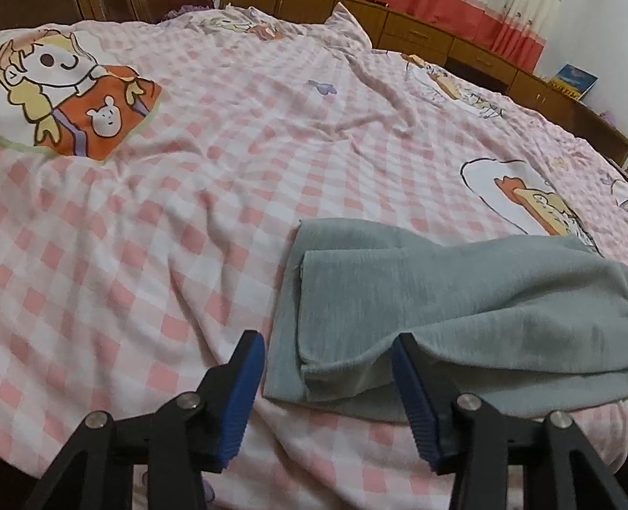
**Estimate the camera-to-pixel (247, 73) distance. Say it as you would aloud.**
Forty-three centimetres

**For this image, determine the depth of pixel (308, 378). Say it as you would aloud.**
Sixteen centimetres

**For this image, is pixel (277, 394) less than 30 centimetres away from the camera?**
Yes

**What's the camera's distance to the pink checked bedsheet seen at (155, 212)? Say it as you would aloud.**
Twenty centimetres

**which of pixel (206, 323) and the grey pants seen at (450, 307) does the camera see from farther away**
The grey pants seen at (450, 307)

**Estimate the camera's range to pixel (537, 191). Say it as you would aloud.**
Forty-seven centimetres

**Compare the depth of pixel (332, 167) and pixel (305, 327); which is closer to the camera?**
Pixel (305, 327)

